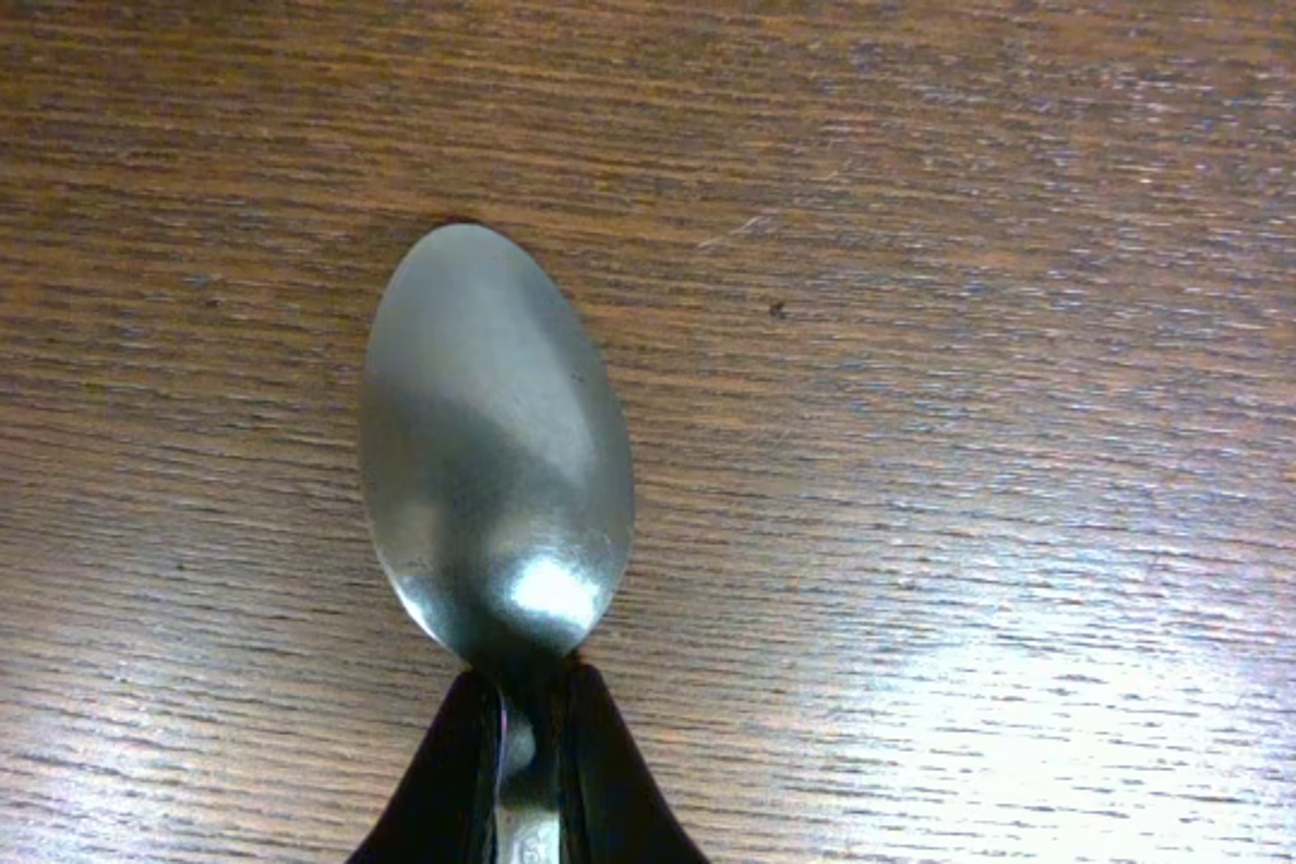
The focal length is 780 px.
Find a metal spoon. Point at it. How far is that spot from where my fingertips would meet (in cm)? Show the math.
Where the fingertips would meet: pixel (524, 709), depth: about 9.5 cm
Metal spoon: pixel (495, 452), depth: about 8.5 cm
Ahead = object depth - fingertip depth = 8.5 - 9.5 = -1.0 cm
Right of the fingertips: about -0.3 cm
Down from the fingertips: about -3.2 cm
Total distance = sqrt(ahead^2 + right^2 + down^2) = sqrt((-1.0)^2 + (-0.3)^2 + (-3.2)^2) = 3.4 cm
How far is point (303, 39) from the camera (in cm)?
7.8
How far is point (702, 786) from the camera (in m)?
0.101
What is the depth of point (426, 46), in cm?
7.8
